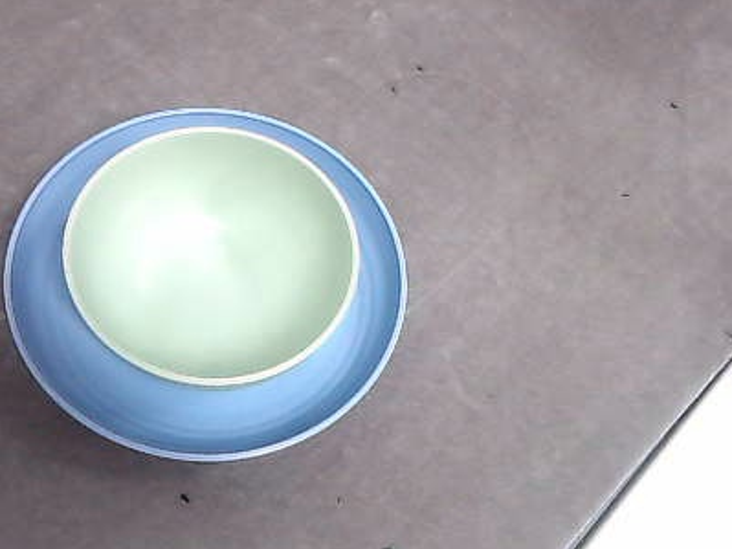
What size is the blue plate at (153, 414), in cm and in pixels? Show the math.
Actual size ~ 19.8 cm
Opposite edges: (4, 284), (404, 284)
Size in the image = 404 - 4 = 400 px
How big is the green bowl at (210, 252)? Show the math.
Actual size ~ 14.3 cm
Opposite edges: (63, 256), (358, 256)
Size in the image = 358 - 63 = 295 px
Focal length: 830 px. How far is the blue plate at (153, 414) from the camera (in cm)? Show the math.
Distance = focal length * actual size / size in the image = 830 * 19.8 / 400 = 41.1 cm
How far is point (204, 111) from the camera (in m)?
0.481
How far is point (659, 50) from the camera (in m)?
0.549
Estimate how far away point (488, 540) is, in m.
0.419
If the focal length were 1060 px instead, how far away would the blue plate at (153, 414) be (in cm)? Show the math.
Distance = focal length * actual size / size in the image = 1060 * 19.8 / 400 = 52.5 cm
